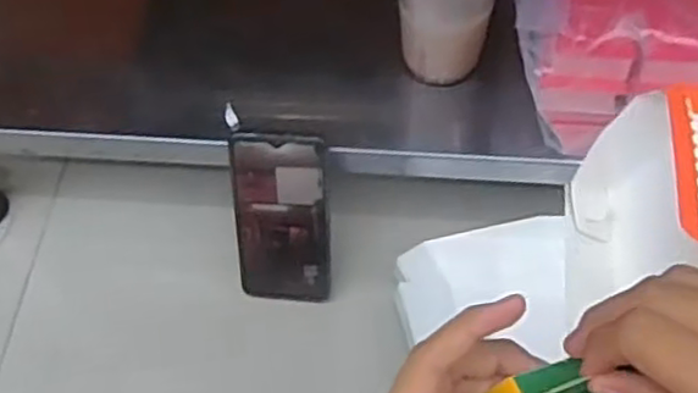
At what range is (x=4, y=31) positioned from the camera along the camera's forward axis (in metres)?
0.70

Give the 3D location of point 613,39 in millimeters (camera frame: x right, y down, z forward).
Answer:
(167, -99, 515)

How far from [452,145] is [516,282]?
5.16 inches

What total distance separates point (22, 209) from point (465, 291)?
424mm

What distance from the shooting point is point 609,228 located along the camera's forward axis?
468 millimetres

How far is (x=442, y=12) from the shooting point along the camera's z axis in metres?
0.59

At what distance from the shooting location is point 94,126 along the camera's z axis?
25.66 inches

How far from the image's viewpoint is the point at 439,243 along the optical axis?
2.251 feet

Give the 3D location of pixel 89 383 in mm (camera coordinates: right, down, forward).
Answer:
(-219, 158, 666)

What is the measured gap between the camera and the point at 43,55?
2.263ft

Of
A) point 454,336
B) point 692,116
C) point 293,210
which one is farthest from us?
point 293,210

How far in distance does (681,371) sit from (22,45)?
621 millimetres

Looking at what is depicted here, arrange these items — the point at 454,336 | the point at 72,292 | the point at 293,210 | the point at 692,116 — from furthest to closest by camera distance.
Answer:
1. the point at 72,292
2. the point at 293,210
3. the point at 692,116
4. the point at 454,336

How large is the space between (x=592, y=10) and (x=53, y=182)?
20.19 inches

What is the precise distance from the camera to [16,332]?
2.225 ft

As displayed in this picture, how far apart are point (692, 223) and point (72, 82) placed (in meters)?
0.52

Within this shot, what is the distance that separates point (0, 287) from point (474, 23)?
509 millimetres

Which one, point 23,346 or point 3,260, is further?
point 3,260

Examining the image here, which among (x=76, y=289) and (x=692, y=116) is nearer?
(x=692, y=116)

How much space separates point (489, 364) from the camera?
300 mm

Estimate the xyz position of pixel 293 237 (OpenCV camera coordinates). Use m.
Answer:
(-0.045, 0.033, 0.646)

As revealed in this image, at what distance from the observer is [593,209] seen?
46.6 cm

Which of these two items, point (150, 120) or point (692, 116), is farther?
point (150, 120)
